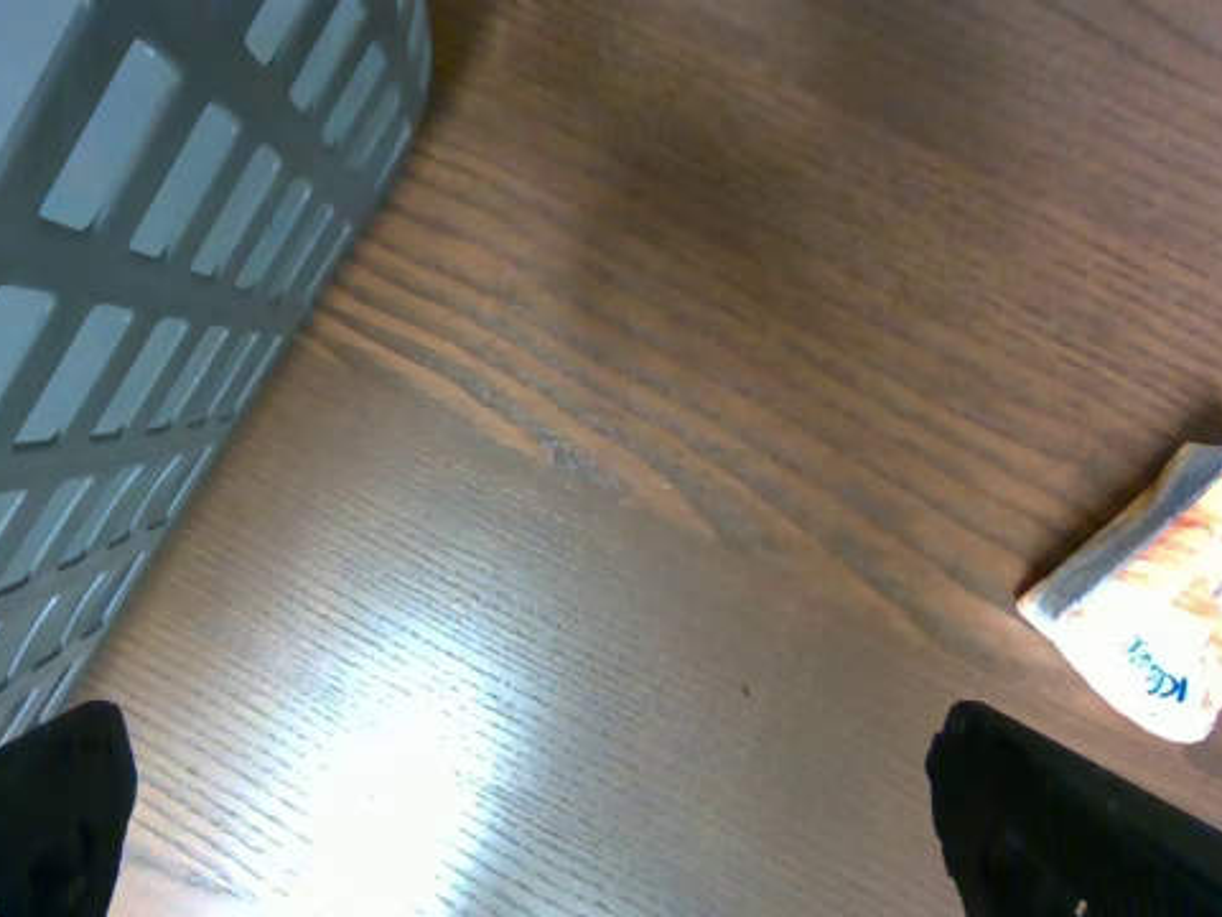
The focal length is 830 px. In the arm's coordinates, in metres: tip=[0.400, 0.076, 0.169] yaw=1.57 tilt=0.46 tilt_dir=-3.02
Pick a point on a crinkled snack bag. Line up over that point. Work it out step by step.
Crinkled snack bag: pixel (1197, 584)
Where the gripper would land: (553, 561)
Error right in the image ≈ 0.182 m
Error up in the image ≈ 0.001 m
Image right, in the arm's axes = (cos(yaw), sin(yaw)) = (cos(1.57), sin(1.57)) = (0.001, 1.000)
Image up, in the arm's axes = (-sin(yaw), cos(yaw)) = (-1.000, 0.001)
Move = error right × image right + error up × image up = 0.182 × (0.001, 1.000) + 0.001 × (-1.000, 0.001) = (-0.001, 0.182) m
Goal = tip + move = (0.400, 0.076) + (-0.001, 0.182) = (0.399, 0.258) m
Distance to move = √((-0.001)² + 0.182²) = 0.182 m
Lined up before the move (within 0.02 m)? 0.182 ≥ 0.02, so no
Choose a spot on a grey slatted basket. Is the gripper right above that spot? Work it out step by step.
Grey slatted basket: pixel (44, 189)
Where the gripper would land: (553, 561)
Error right in the image ≈ -0.069 m
Error up in the image ≈ 0.071 m
Image right, in the arm's axes = (cos(yaw), sin(yaw)) = (cos(1.57), sin(1.57)) = (0.001, 1.000)
Image up, in the arm's axes = (-sin(yaw), cos(yaw)) = (-1.000, 0.001)
Move = error right × image right + error up × image up = -0.069 × (0.001, 1.000) + 0.071 × (-1.000, 0.001) = (-0.071, -0.069) m
Goal = tip + move = (0.400, 0.076) + (-0.071, -0.069) = (0.329, 0.007) m
Distance to move = √((-0.071)² + (-0.069)²) = 0.099 m
Lined up (within 0.02 m)? 0.099 ≥ 0.02, so no
